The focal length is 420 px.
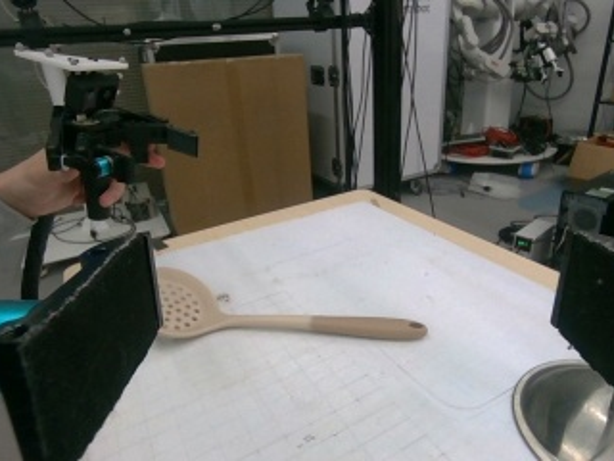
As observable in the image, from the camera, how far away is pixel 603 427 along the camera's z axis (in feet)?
1.01

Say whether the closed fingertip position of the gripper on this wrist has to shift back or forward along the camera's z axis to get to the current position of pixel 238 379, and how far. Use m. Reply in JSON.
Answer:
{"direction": "forward", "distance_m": 0.279}

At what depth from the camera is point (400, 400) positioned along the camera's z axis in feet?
1.16

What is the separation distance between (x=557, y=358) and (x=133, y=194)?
223.8 centimetres

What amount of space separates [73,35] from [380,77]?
0.91 m

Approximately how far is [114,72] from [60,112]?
67 mm

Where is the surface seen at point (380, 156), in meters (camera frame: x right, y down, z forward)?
(0.273, -0.273, 1.540)

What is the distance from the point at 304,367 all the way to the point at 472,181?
268.6 cm

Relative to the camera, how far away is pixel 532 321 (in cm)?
43.3

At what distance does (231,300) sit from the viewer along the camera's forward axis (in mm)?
518

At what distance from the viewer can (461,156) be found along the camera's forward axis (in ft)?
9.68

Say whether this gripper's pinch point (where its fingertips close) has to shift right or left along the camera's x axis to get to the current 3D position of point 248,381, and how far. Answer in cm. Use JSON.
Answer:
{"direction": "left", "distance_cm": 6.4}

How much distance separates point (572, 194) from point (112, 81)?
167.5 centimetres

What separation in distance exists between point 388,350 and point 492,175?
278.1 cm

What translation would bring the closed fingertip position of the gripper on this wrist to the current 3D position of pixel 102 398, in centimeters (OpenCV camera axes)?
(-4.5, 2.0, -4.1)

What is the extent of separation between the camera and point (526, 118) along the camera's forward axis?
319.0 cm

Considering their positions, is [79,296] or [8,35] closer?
[79,296]

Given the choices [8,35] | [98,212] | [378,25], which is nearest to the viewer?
[98,212]

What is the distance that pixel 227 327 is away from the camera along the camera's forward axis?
46.8 centimetres

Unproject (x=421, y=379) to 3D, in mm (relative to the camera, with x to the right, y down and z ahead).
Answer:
(103, 134, 372)

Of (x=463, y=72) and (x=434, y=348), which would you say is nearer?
(x=434, y=348)

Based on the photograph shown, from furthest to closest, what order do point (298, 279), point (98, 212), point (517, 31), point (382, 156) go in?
point (517, 31)
point (382, 156)
point (298, 279)
point (98, 212)

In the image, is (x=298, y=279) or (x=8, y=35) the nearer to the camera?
(x=298, y=279)

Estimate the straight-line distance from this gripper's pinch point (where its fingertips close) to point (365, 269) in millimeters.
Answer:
456

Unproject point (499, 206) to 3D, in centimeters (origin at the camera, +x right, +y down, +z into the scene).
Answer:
(114.7, -14.2, 246.4)

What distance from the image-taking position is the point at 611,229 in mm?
1537

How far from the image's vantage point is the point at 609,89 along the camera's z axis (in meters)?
2.97
